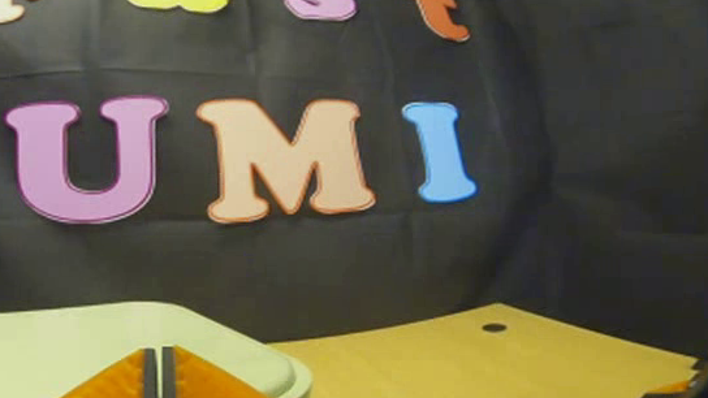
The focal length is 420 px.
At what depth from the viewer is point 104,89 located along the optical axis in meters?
0.667

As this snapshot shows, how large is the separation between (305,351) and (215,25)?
0.815 metres

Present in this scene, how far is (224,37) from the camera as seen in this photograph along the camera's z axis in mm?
809

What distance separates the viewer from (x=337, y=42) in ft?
3.012

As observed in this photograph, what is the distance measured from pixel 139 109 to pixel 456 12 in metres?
0.912

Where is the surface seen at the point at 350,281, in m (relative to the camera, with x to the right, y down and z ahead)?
(0.001, 0.198, 0.877)

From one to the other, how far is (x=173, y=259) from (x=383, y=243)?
1.470 feet

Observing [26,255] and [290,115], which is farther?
[290,115]

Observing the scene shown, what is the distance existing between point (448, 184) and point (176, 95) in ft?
2.135

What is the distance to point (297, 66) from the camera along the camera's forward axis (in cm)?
86.9

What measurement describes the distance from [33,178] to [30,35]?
375mm

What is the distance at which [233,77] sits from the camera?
80.0 cm

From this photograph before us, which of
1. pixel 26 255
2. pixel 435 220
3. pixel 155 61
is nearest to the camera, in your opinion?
pixel 26 255

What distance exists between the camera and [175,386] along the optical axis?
101 millimetres

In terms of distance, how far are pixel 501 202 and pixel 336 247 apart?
0.467 metres

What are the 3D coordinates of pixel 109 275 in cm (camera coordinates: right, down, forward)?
(-44.2, 17.0, 64.8)

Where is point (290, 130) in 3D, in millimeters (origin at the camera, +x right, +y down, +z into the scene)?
(-126, -159, 830)

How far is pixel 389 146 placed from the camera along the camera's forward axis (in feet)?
3.036

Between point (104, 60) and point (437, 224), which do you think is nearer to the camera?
point (104, 60)

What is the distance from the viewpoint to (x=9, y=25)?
569mm

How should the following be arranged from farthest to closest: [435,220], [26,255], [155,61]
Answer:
[435,220] → [155,61] → [26,255]

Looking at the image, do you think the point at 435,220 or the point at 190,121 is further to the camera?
the point at 435,220

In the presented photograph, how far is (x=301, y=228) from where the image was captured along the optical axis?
823mm
